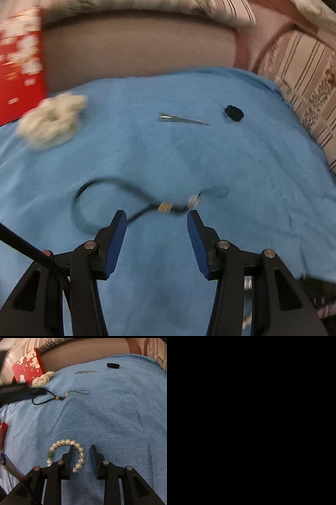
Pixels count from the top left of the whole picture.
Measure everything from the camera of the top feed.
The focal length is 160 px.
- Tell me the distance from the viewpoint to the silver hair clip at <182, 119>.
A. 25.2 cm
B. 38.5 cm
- A. 25.2 cm
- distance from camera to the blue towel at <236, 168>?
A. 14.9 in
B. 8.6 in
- B. 8.6 in
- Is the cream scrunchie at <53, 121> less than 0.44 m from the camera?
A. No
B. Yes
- B. Yes
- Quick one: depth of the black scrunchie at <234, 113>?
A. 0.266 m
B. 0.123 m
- A. 0.266 m
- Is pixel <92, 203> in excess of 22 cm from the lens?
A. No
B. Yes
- A. No
